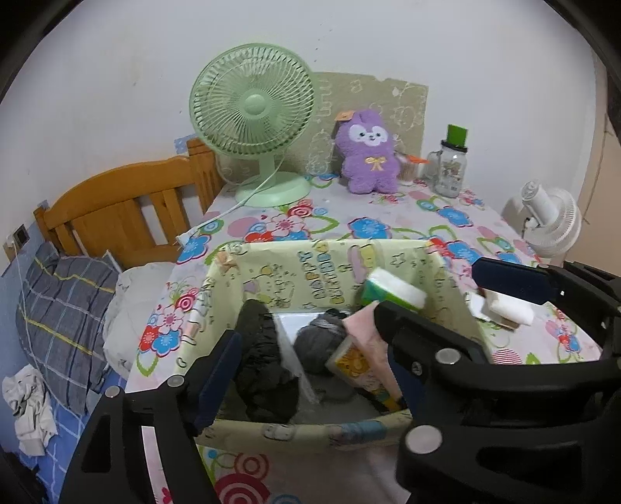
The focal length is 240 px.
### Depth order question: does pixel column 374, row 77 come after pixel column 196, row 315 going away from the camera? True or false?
True

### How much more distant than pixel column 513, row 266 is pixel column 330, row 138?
Around 45 cm deeper.

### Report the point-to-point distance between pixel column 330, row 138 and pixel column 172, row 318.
The distance is about 55 cm.

